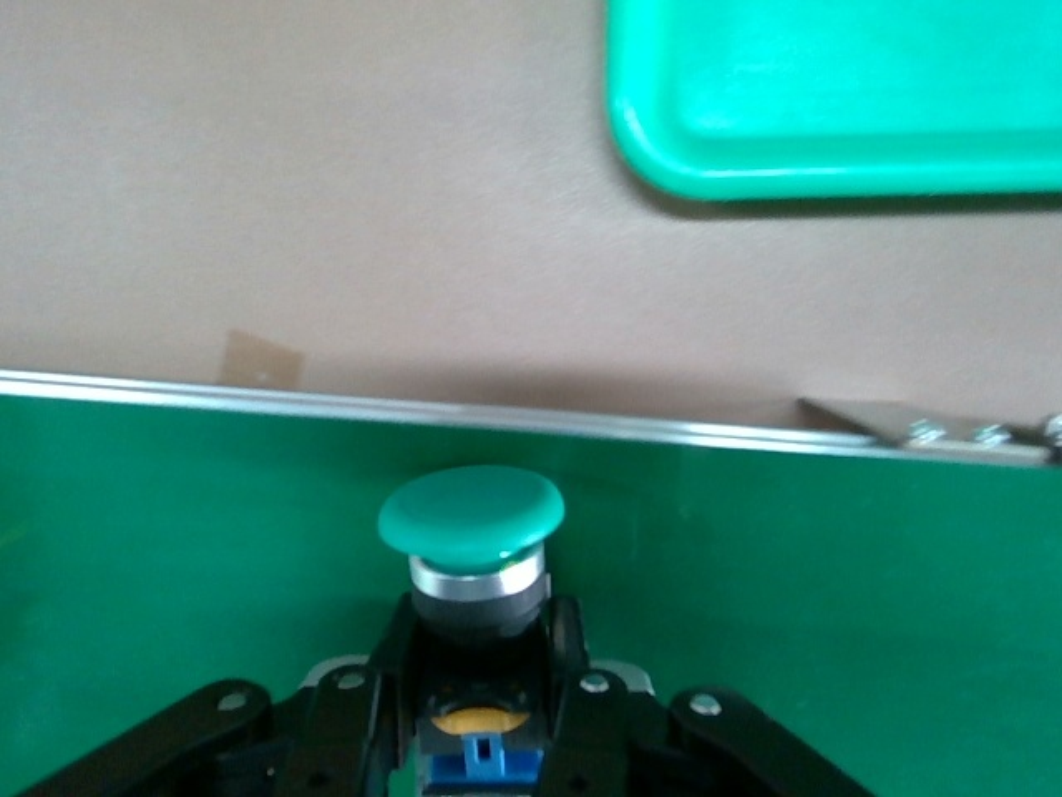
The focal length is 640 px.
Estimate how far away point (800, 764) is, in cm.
9.5
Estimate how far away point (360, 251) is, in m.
0.221
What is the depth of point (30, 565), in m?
0.171
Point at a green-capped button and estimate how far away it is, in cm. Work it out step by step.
Position in the image: (462, 518)
Opposite edges: (380, 531), (563, 508)
Apparent size = √((563 - 380)² + (531 - 508)²) = 184 px
Actual size ≈ 3.9 cm
Depth = focal length × actual size / apparent size = 640 × 3.9 / 184 = 13.6 cm
